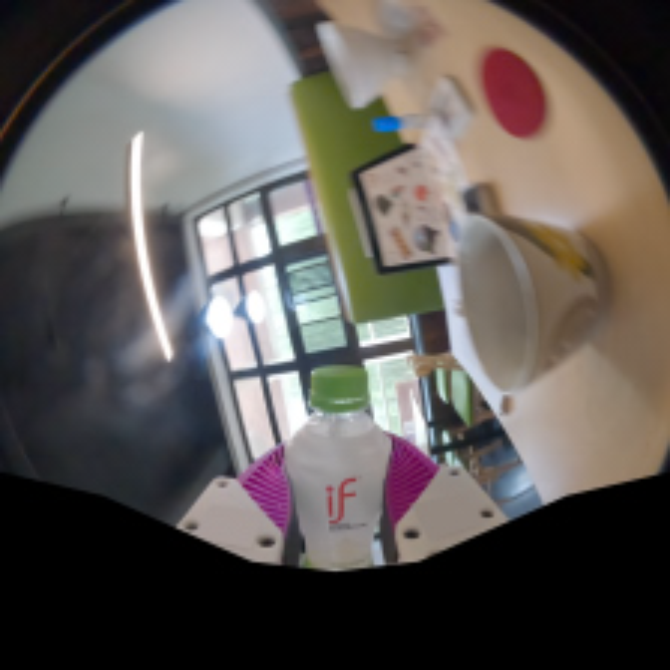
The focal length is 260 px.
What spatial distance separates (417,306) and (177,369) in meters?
2.78

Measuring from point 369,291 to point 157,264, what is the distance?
2.78m

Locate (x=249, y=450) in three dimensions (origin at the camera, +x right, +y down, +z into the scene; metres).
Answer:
(-1.244, 1.688, 3.399)

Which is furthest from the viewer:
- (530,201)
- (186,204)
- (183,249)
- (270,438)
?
(270,438)

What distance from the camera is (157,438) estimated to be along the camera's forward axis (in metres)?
2.13

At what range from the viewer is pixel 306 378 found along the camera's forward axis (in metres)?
3.25

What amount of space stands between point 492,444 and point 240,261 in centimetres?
356.1

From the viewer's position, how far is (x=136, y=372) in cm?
206.4

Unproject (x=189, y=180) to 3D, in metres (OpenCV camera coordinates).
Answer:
(-1.523, -1.602, 2.064)

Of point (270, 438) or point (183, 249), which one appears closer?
point (183, 249)

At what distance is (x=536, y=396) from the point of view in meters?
0.21

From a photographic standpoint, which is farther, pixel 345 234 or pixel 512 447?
pixel 512 447

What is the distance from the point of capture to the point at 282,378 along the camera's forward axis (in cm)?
330.2

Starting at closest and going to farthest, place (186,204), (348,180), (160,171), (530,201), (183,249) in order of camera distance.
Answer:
(530,201)
(348,180)
(160,171)
(186,204)
(183,249)

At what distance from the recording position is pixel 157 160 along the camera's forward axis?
1377 millimetres

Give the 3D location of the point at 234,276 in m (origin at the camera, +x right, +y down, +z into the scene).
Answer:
(-1.302, -0.742, 3.167)

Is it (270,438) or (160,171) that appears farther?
(270,438)

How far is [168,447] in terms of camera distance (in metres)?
2.25

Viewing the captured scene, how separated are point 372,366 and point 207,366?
2.13m

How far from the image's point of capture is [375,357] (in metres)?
3.12

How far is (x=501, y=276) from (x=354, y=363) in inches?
119.09

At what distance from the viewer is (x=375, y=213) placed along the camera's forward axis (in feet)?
1.66

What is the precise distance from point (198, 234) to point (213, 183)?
0.98 meters
